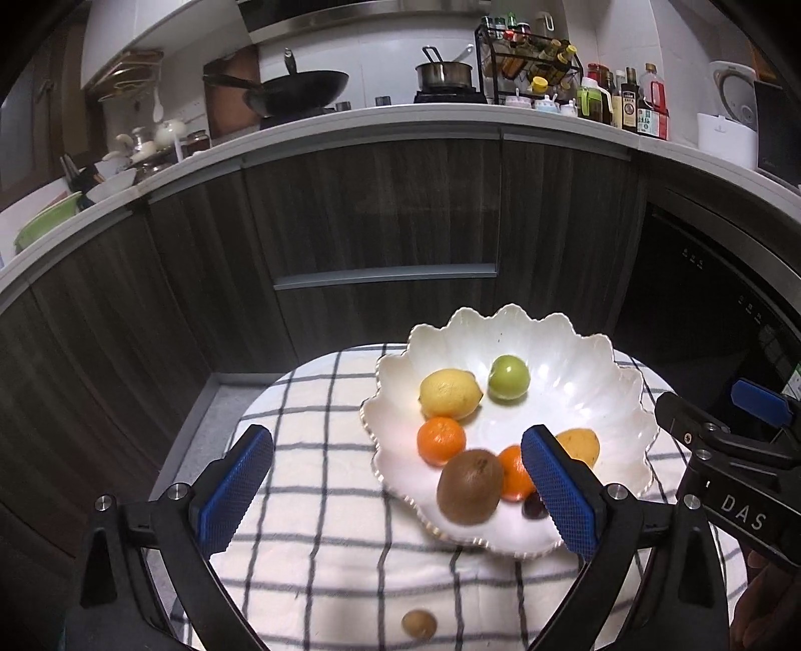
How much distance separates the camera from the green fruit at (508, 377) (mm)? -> 307 mm.
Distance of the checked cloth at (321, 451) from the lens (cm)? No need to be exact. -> 31 cm.
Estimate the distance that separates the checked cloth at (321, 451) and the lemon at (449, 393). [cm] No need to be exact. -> 15 cm.
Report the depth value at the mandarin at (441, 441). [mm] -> 262 mm.
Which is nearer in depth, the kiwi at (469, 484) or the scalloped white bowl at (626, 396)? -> The kiwi.
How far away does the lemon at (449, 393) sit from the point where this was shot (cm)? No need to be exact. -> 29 cm.
